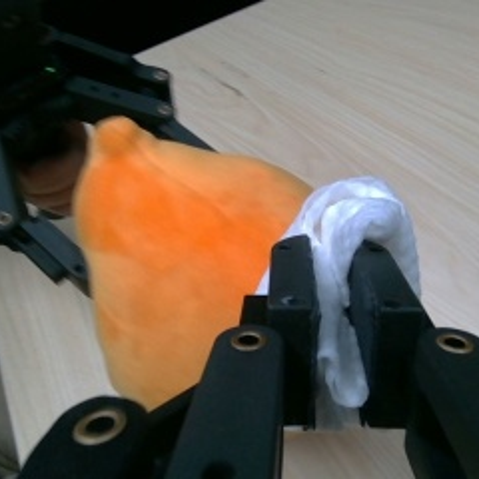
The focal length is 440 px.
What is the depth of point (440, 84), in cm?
38.3
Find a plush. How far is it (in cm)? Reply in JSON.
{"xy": [184, 210], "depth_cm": 12.6}
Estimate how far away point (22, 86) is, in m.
0.18
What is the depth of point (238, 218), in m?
0.13
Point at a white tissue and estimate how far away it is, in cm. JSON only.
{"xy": [352, 210], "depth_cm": 9.5}
